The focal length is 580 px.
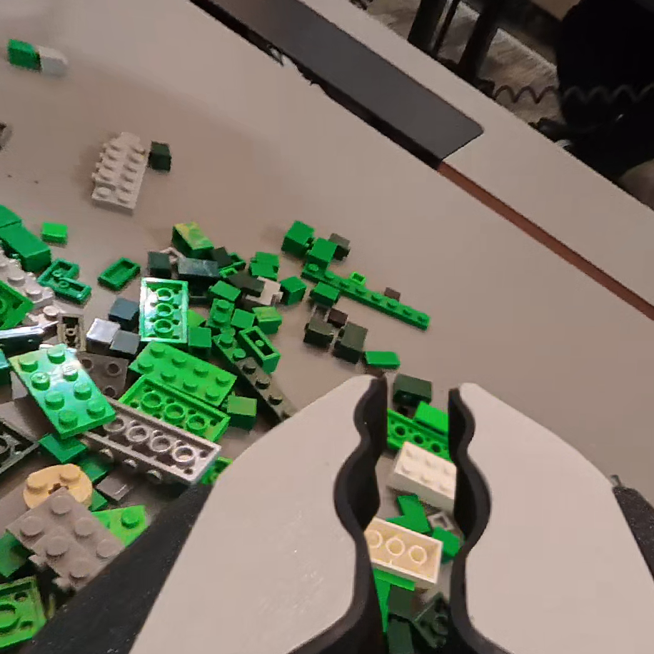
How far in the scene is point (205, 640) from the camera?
0.066m

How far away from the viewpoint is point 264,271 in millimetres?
263

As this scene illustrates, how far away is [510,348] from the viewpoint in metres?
0.290

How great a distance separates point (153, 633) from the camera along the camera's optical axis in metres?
0.068

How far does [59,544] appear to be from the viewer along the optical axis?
148mm

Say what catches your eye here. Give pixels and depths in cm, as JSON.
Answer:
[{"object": "tan brick", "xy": [401, 550], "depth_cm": 17.6}, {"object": "white brick", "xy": [423, 473], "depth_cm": 20.1}]

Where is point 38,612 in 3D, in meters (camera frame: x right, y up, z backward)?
(-0.071, -0.073, -0.145)

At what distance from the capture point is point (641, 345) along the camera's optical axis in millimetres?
334

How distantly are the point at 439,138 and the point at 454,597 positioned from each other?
16.22 inches

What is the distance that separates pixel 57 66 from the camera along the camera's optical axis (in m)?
0.332

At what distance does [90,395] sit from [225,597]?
0.430ft

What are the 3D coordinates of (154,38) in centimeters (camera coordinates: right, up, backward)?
(-9.5, 16.1, -39.8)

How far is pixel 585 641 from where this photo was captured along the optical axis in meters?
0.060
